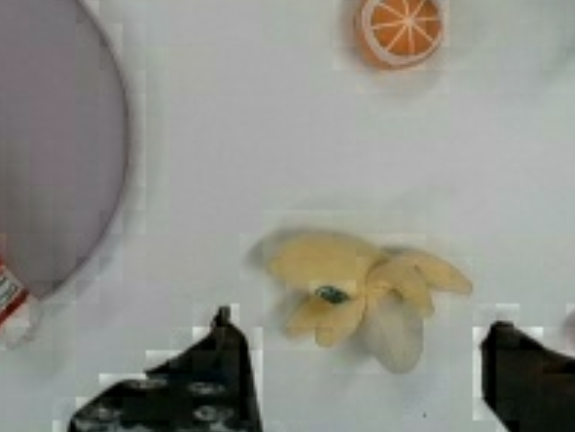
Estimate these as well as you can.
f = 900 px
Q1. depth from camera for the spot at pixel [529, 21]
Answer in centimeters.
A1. It's about 59.6cm away.

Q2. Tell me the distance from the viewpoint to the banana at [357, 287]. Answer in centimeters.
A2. Around 57.2cm.

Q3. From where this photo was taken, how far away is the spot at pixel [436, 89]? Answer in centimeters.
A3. The spot at pixel [436, 89] sits about 58.6cm away.

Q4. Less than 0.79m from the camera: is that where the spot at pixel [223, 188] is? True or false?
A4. True

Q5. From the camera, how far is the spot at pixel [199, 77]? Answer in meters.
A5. It's roughly 0.569m from the lens.

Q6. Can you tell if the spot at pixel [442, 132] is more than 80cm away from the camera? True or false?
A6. False

